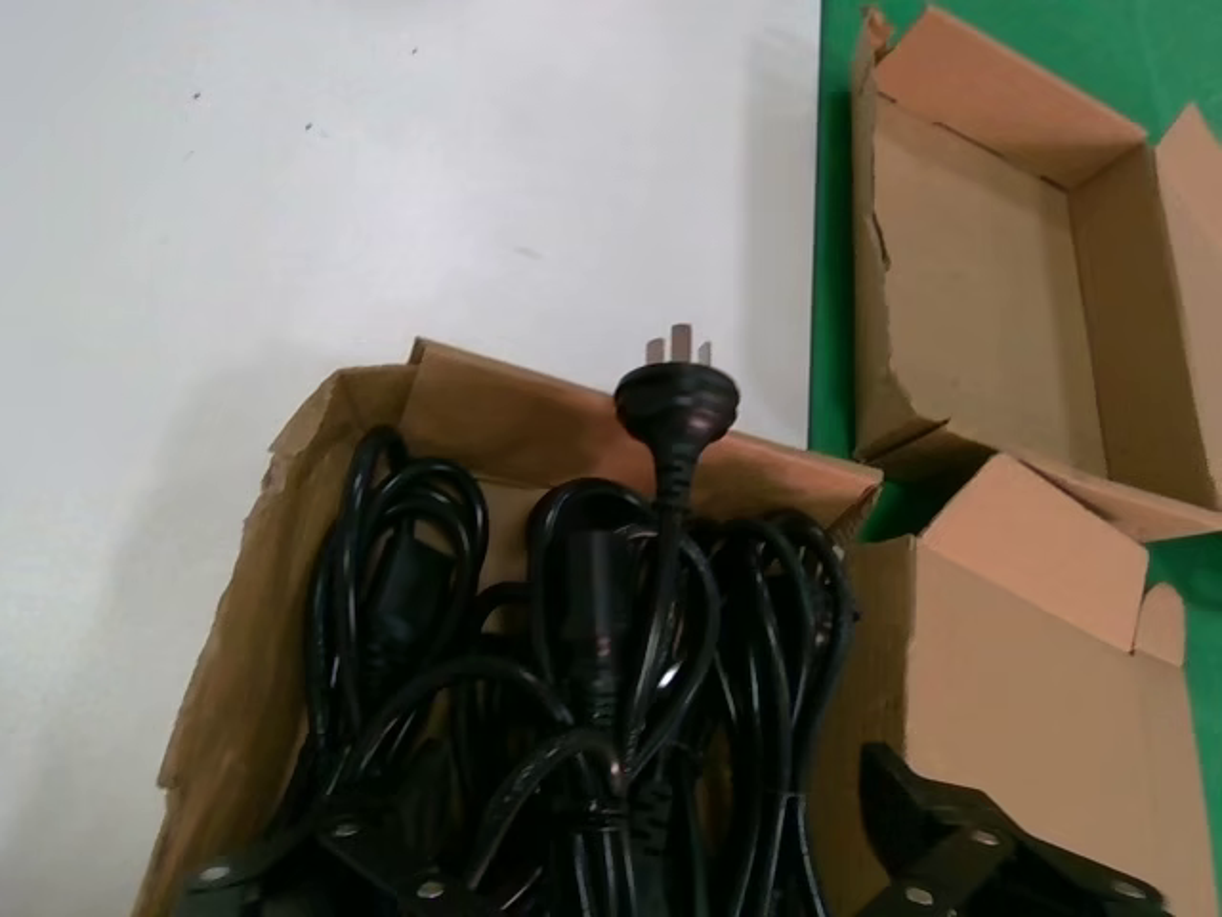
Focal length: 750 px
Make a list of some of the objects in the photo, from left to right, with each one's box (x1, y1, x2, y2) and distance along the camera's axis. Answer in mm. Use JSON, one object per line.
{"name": "brown cardboard box", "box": [136, 342, 880, 917], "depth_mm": 193}
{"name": "brown cardboard box", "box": [813, 455, 1218, 917], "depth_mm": 302}
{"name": "brown cardboard box", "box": [853, 10, 1222, 508], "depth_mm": 439}

